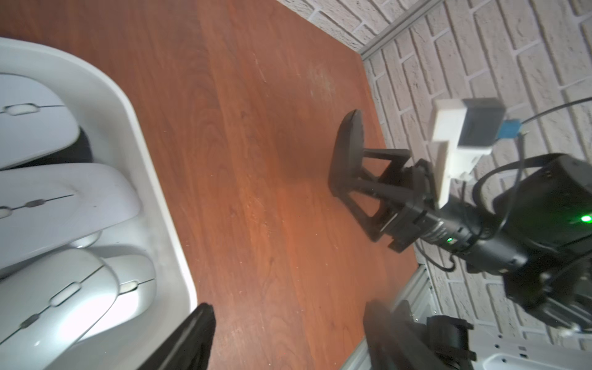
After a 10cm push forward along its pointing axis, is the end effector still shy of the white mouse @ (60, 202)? no
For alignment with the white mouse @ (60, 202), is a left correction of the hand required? yes
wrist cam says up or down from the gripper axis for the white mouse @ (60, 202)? up
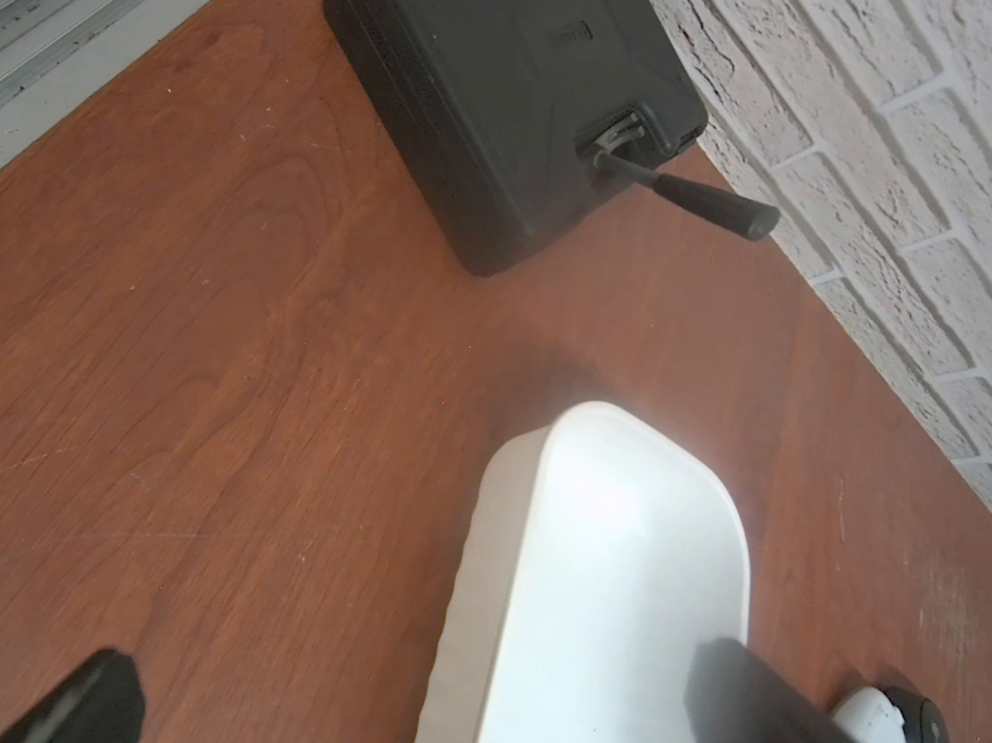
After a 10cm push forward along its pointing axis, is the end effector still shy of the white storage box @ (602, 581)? yes
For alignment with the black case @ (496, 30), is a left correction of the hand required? no
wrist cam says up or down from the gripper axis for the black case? up
